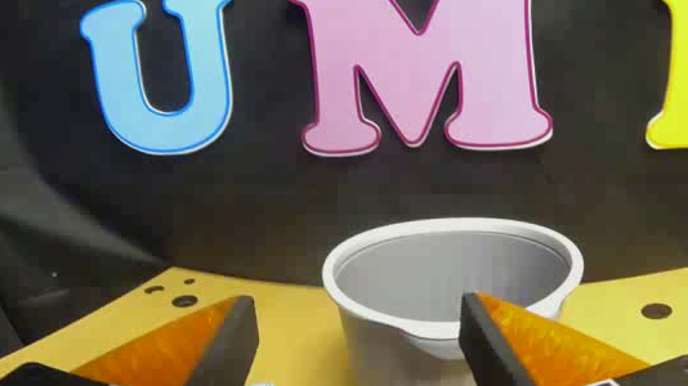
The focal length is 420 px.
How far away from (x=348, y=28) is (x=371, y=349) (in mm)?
448

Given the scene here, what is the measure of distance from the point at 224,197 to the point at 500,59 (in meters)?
0.509

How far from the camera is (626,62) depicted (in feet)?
1.468

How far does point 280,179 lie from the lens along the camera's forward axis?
2.136 feet

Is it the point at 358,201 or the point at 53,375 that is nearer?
the point at 53,375

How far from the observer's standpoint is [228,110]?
61.1cm

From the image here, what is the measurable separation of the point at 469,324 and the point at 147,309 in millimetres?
733

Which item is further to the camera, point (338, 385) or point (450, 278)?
point (338, 385)

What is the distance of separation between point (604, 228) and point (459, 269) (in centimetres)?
32.8

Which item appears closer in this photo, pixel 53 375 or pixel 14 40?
pixel 53 375

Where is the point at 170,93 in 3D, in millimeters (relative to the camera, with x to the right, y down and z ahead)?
(-290, -178, 623)

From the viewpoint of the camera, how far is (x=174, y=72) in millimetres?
605

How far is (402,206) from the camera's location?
621mm

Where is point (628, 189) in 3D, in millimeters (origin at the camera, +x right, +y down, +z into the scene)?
(432, 15, 525)

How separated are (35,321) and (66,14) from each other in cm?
83.3

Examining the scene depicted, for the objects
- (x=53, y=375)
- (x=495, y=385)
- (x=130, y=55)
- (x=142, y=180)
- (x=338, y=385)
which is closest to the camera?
(x=53, y=375)

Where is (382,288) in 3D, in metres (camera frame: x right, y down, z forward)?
(0.038, 0.112, 0.409)

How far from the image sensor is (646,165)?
499mm

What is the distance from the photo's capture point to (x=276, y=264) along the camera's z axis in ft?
2.448

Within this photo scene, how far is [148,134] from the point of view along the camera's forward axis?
0.667 m

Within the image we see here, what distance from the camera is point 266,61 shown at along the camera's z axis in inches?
22.33

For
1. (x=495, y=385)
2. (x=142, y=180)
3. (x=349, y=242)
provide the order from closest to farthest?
(x=495, y=385)
(x=349, y=242)
(x=142, y=180)

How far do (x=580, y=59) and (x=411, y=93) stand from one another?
0.803 feet
